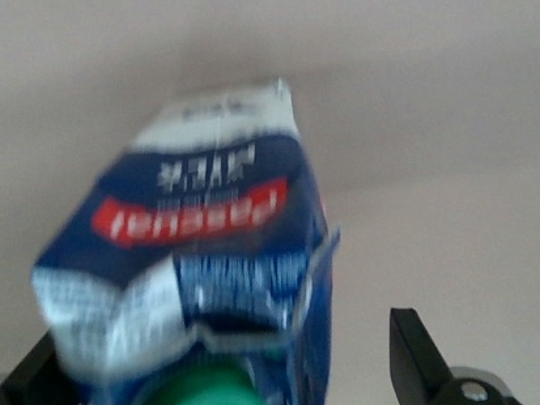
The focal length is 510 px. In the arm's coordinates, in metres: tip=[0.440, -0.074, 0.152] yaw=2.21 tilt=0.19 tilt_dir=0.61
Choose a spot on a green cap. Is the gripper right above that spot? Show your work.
Green cap: pixel (195, 404)
Where the gripper would land: (254, 158)
Gap right in the image ≈ -0.006 m
Gap up in the image ≈ 0.015 m (measured parallel to the ground, though from here the point appears below the landing spot)
Image right, in the arm's axes = (cos(yaw), sin(yaw)) = (cos(2.21), sin(2.21)) = (-0.597, 0.803)
Image up, in the arm's axes = (-sin(yaw), cos(yaw)) = (-0.803, -0.597)
Move = gap right × image right + gap up × image up = -0.006 × (-0.597, 0.803) + 0.015 × (-0.803, -0.597) = (-0.008, -0.014) m
Goal = tip + move = (0.440, -0.074) + (-0.008, -0.014) = (0.432, -0.088) m
Distance to move = √((-0.008)² + (-0.014)²) = 0.016 m
Lined up (within 0.02 m)? 0.016 < 0.02, so yes
